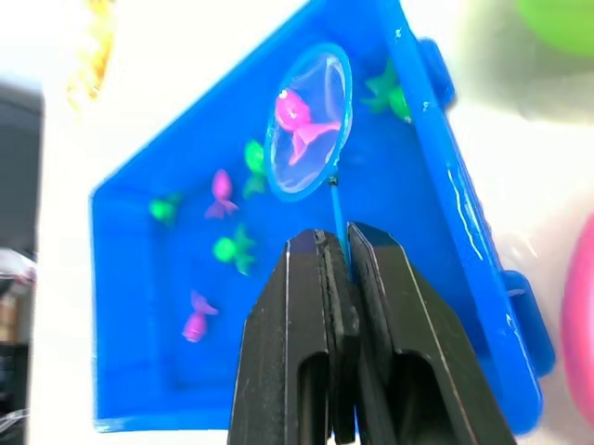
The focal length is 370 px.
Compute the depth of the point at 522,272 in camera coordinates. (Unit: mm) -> 153 mm
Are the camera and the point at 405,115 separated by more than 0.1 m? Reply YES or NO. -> YES
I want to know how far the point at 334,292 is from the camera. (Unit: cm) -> 6.6 cm
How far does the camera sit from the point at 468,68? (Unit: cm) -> 18.8 cm
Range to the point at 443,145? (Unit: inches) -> 5.2 in
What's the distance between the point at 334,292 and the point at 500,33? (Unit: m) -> 0.185 m
